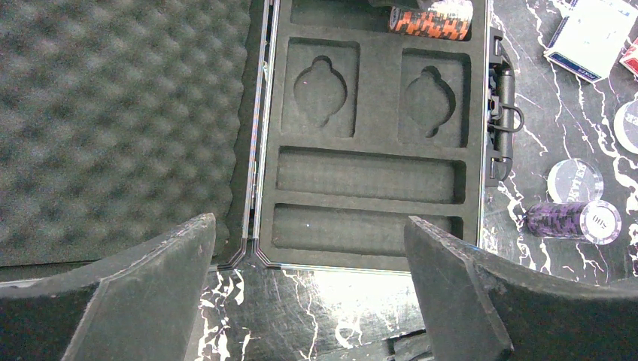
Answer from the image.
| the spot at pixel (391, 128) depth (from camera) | 29.7 cm. |
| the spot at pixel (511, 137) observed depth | 34.4 cm. |
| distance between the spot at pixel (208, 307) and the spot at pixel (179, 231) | 24.5 cm. |
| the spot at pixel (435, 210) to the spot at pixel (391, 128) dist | 8.5 cm. |
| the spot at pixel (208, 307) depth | 32.9 cm. |
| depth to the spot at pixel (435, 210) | 29.5 cm. |
